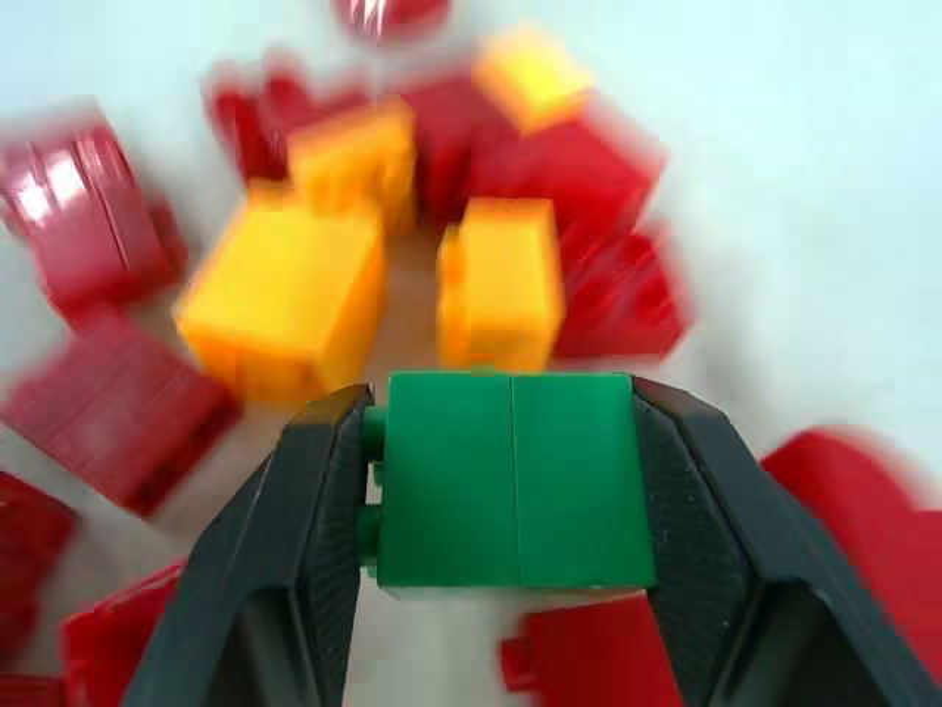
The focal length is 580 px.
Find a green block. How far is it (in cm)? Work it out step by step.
Pixel: (580, 486)
Endpoints: (578, 374), (587, 586)
Apparent size = √((587 - 578)² + (586 - 374)²) = 212 px
True size ≈ 3.1 cm
Depth = focal length · true size / apparent size = 580 · 3.1 / 212 = 8.5 cm
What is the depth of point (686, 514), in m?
0.07
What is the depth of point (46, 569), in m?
0.11
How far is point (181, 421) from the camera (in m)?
0.11
